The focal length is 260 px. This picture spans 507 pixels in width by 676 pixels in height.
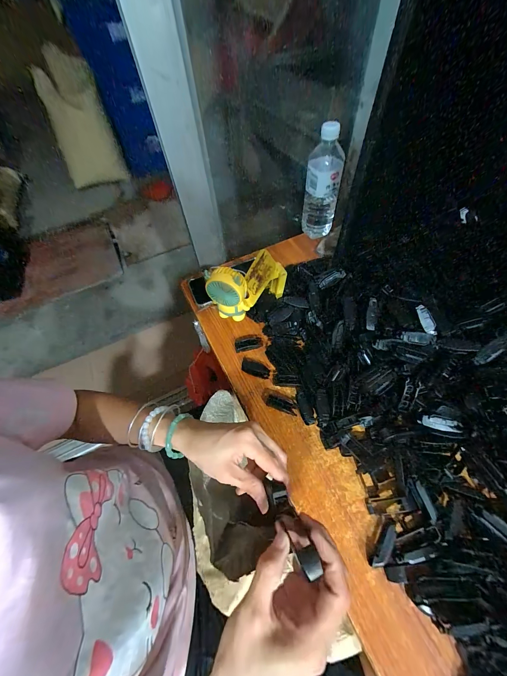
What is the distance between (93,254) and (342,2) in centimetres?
173.3

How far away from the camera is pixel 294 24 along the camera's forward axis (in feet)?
0.69

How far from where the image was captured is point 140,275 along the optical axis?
1535mm

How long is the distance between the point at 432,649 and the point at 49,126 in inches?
106.67

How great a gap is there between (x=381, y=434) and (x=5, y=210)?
7.126 feet

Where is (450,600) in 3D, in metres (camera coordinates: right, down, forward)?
(0.196, 0.262, 0.255)

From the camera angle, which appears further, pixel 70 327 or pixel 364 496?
pixel 70 327

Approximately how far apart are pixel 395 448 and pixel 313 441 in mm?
107

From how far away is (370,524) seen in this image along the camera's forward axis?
1.020 feet

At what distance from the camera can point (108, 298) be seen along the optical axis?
1.47 m

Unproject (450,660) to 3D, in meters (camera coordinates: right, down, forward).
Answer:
(0.191, 0.312, 0.248)

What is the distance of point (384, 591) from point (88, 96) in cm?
239.3

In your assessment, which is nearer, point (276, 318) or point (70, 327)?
point (276, 318)

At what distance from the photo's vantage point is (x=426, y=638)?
0.845ft

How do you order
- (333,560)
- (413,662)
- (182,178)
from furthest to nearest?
(182,178) → (413,662) → (333,560)

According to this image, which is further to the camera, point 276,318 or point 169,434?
point 276,318

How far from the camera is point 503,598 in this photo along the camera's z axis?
0.25 metres

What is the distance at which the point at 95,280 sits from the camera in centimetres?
155.0

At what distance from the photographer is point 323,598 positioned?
0.18m

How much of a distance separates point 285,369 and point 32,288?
1.83 meters

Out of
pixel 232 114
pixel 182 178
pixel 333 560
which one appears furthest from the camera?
pixel 182 178

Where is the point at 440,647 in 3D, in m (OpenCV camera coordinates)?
(0.185, 0.306, 0.254)

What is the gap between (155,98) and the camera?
0.48 m
